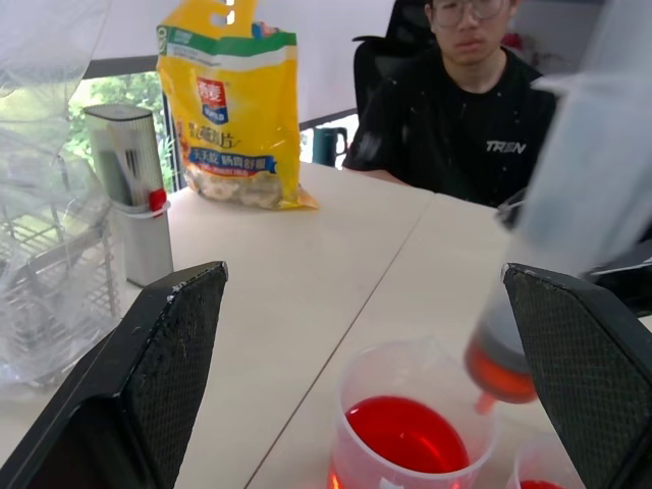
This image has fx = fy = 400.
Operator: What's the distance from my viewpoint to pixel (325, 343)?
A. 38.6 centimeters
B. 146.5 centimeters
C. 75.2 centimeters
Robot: A
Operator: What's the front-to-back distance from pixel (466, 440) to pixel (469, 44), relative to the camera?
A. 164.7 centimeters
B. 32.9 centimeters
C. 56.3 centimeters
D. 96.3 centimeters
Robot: C
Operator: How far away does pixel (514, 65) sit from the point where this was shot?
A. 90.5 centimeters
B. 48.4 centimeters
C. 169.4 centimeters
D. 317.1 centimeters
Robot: A
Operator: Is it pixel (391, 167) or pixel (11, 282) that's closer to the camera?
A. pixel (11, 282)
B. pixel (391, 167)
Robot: A
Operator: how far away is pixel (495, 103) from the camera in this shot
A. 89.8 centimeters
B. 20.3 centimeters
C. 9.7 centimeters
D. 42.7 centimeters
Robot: A
